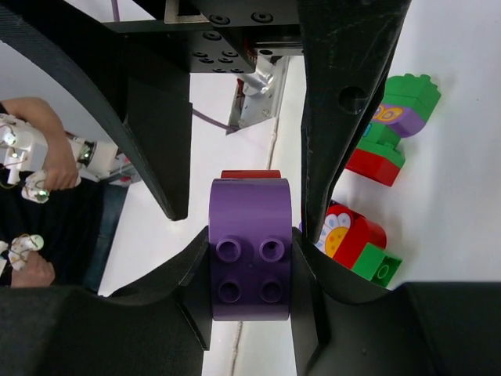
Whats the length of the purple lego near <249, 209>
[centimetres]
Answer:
5.7 centimeters
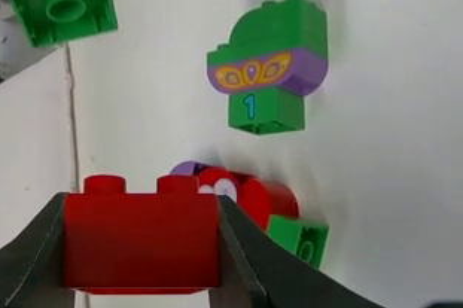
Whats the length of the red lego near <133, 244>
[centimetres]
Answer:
3.1 centimeters
